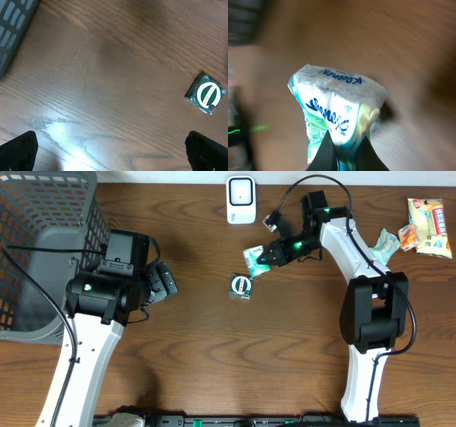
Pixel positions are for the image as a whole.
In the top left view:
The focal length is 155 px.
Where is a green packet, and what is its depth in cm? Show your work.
Pixel: (205, 93)
Edges: (196, 106), (214, 80)
Size in pixels = √((214 − 196)² + (106 − 80)²) = 32 px
Real size ≈ 6.8 cm
Depth = focal length × real size ÷ size in pixels = 155 × 6.8 ÷ 32 = 32.9 cm
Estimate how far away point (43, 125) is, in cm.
31.2
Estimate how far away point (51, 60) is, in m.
0.309
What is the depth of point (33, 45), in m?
0.303
